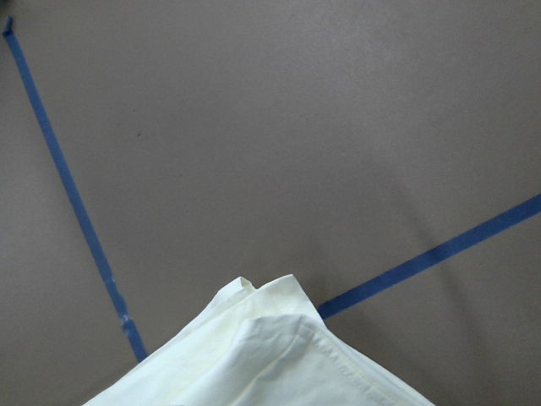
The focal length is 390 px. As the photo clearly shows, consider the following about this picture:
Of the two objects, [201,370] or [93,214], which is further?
[93,214]

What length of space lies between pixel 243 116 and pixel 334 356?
181mm

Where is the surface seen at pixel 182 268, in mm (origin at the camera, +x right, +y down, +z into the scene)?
(-67, 50, 295)

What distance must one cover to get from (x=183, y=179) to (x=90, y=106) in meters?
0.11

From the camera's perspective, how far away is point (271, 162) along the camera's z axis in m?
0.29

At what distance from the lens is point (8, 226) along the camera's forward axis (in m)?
0.34

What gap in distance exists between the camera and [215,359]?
0.894 feet

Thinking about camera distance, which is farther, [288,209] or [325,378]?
[288,209]

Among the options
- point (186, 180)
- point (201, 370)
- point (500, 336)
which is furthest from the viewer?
point (186, 180)

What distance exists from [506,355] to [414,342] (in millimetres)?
54

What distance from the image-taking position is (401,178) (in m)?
0.27

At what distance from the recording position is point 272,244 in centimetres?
28.1

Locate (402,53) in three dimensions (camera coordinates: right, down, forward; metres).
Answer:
(0.092, -0.103, 0.273)

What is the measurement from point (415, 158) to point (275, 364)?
0.16 meters

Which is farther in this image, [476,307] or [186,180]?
[186,180]

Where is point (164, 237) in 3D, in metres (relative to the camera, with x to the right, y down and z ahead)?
(-0.082, 0.027, 0.301)

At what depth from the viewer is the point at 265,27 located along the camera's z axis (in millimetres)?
299

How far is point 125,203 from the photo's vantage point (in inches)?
12.27

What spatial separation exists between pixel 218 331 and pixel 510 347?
18.8 cm

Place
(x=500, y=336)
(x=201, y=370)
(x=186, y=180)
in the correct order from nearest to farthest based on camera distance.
(x=500, y=336)
(x=201, y=370)
(x=186, y=180)

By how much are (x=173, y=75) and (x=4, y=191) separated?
18.2cm

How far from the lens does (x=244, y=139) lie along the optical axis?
0.964ft

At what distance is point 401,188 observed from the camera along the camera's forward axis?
0.26 metres
